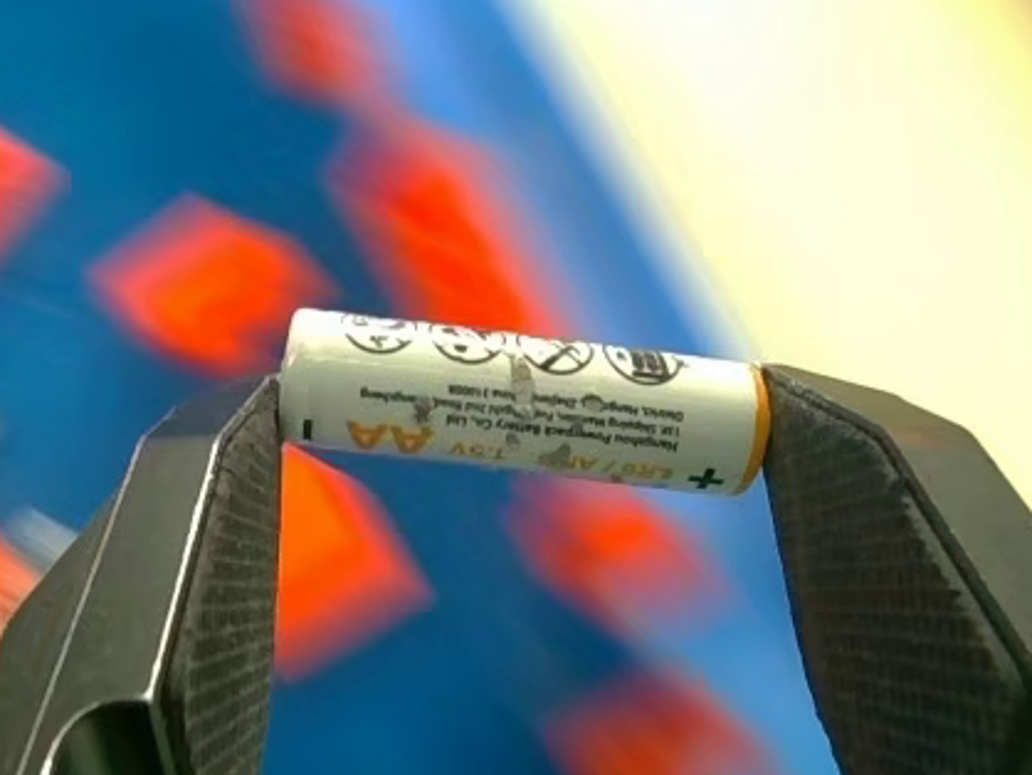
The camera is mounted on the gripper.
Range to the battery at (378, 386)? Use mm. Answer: About 98 mm
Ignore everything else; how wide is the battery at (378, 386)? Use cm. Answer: About 1.4 cm
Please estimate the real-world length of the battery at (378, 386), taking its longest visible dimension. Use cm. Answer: About 4.9 cm
